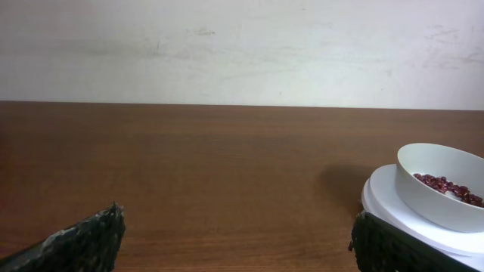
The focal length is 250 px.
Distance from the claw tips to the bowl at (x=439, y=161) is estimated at 349 mm.
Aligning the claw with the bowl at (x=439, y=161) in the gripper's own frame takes 263 mm right and 100 mm down.
